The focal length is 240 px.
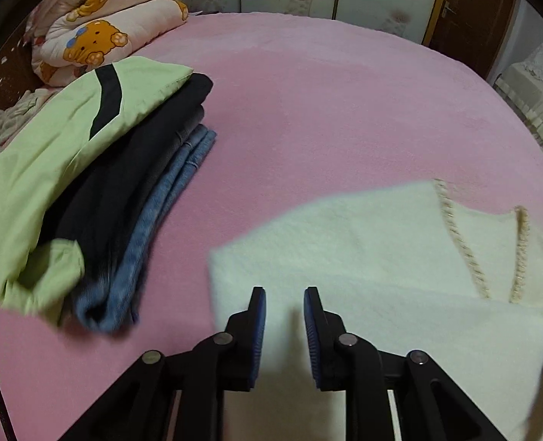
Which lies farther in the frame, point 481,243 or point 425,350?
point 481,243

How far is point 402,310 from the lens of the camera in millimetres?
121

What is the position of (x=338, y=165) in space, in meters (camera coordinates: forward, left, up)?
(0.201, -0.060, 0.050)

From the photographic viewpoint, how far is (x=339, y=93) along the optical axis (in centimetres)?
28.2

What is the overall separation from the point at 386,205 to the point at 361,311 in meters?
0.09

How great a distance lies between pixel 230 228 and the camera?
16.6 centimetres

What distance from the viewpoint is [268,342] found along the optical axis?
0.384 ft

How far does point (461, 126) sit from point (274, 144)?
0.33m

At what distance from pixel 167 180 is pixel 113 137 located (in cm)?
5.7

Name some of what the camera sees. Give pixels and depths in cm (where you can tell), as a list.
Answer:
- fluffy white sweater (378, 252): 14.2 cm
- rolled bear-print quilt (102, 30)
- pink bed (320, 103): 26.2 cm

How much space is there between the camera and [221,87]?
0.28m

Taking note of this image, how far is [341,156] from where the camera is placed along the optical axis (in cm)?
20.7

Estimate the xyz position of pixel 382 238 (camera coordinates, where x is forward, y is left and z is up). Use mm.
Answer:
(148, -76, -11)

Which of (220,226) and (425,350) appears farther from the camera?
(220,226)

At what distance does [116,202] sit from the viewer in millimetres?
121

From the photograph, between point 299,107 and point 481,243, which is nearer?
point 481,243

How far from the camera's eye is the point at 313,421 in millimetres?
92

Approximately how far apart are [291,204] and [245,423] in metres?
0.15
